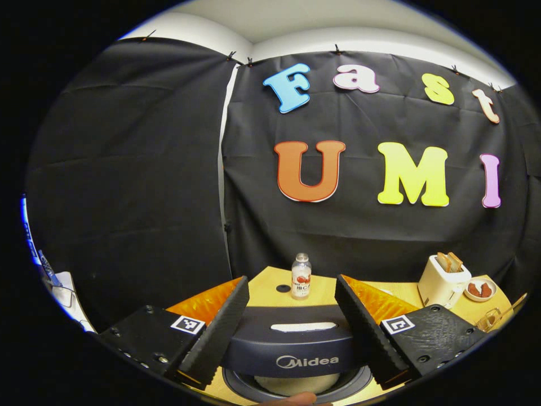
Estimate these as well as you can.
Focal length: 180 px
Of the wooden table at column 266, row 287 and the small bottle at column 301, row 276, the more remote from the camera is the wooden table.
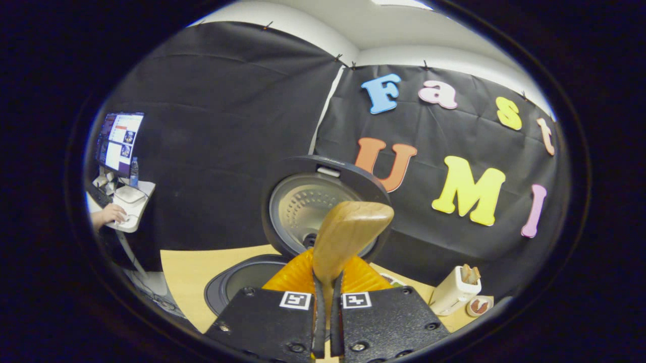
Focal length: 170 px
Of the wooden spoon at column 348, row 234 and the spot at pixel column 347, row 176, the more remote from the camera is the spot at pixel column 347, row 176.
